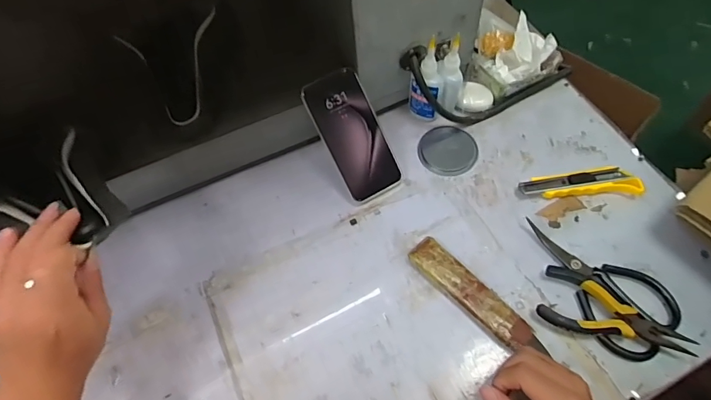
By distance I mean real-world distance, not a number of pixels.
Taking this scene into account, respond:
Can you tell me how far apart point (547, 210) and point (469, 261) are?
0.129 meters

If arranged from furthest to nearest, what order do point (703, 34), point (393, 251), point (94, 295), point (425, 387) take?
1. point (703, 34)
2. point (393, 251)
3. point (425, 387)
4. point (94, 295)

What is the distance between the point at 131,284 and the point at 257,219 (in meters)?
0.167

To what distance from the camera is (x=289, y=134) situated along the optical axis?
0.632 m

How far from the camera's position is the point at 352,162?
57.2cm

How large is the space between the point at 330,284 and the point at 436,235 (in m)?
0.148

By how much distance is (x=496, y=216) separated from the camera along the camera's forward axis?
567 mm

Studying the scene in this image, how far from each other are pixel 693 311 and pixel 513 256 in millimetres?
201

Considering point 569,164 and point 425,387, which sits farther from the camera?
point 569,164

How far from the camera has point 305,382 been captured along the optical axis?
487 millimetres

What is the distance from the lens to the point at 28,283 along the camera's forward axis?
35.0 cm

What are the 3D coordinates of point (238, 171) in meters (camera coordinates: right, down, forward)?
(-0.165, -0.041, 0.636)

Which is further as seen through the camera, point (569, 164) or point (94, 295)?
point (569, 164)

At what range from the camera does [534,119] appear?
2.093 ft

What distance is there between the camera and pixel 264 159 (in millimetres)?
645

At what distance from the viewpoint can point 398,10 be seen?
1.687ft

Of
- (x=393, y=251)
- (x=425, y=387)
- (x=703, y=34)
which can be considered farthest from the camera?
(x=703, y=34)

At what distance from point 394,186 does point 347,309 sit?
17.8cm

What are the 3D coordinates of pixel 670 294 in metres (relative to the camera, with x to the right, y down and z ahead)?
(0.358, 0.108, 0.489)

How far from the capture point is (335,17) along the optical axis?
52.4 centimetres

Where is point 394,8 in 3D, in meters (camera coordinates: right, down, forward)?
(0.046, -0.223, 0.508)

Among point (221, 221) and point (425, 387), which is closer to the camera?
point (425, 387)

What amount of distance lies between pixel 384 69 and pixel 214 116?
0.222 meters
